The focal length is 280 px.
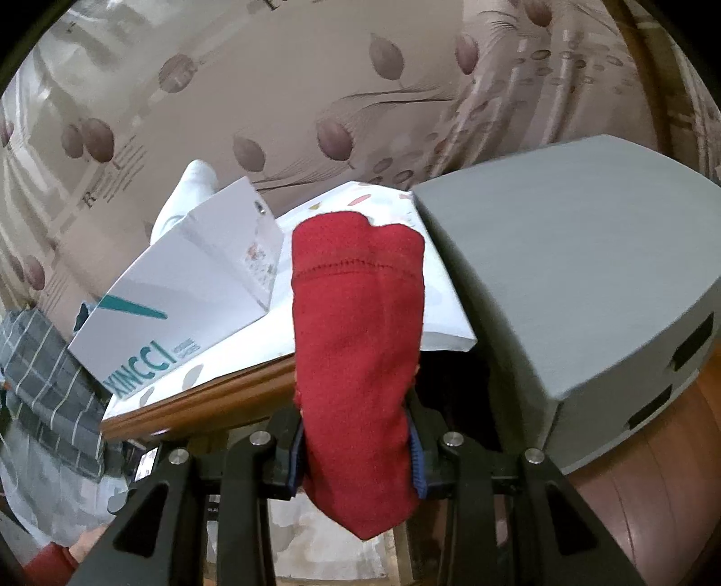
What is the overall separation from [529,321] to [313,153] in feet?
1.446

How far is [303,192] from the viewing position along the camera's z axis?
49.1 cm

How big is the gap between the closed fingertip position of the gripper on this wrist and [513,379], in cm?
12.3

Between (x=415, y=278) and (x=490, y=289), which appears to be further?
(x=490, y=289)

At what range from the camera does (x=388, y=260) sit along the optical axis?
0.093m

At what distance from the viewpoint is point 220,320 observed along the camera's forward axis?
23.1cm

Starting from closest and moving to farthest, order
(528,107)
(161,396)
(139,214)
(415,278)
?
(415,278)
(161,396)
(528,107)
(139,214)

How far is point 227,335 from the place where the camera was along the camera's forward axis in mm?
242

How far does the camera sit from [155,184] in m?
0.417

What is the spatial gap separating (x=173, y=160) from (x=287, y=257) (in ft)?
1.180

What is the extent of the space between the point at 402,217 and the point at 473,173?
165 mm

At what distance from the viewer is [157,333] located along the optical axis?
22.6cm

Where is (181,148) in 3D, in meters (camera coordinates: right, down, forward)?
(-0.328, -0.307, 0.381)

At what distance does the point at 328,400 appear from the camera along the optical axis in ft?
0.276

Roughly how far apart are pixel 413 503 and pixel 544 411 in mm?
94

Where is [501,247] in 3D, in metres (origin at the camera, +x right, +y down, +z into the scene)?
(0.126, -0.055, 0.211)

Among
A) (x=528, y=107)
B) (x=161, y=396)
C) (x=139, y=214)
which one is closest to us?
(x=161, y=396)

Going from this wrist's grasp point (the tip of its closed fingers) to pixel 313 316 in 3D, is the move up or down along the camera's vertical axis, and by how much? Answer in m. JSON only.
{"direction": "up", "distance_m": 0.035}

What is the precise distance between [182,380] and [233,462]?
8.12 inches

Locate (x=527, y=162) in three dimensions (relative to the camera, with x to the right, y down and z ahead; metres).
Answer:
(0.260, -0.226, 0.317)

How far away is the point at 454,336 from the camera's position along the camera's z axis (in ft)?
0.580

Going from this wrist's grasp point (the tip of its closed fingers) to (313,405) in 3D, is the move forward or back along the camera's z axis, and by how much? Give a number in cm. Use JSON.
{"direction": "back", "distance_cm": 4.4}

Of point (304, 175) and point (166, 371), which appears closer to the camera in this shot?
point (166, 371)

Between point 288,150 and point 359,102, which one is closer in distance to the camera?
point 359,102

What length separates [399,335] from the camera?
0.093m

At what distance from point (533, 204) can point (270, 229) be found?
1.077 ft

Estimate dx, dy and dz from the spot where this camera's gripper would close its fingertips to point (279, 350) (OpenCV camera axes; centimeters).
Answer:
(-5.4, -1.0, 5.6)
